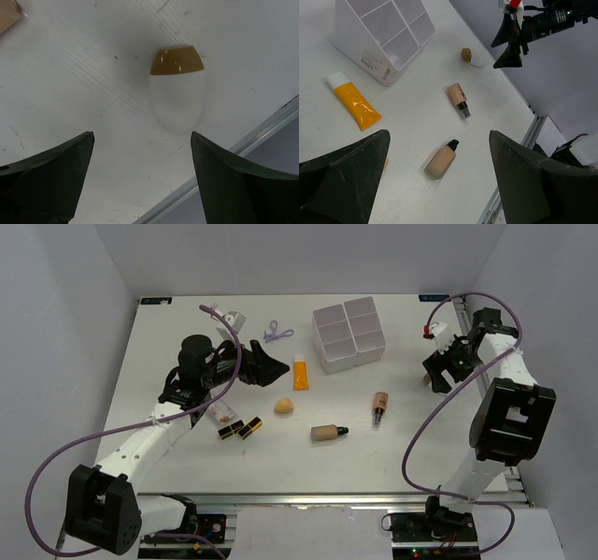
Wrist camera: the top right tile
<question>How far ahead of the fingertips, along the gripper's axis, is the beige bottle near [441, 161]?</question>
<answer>8.3cm</answer>
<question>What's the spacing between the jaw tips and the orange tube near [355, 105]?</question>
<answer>25.0cm</answer>
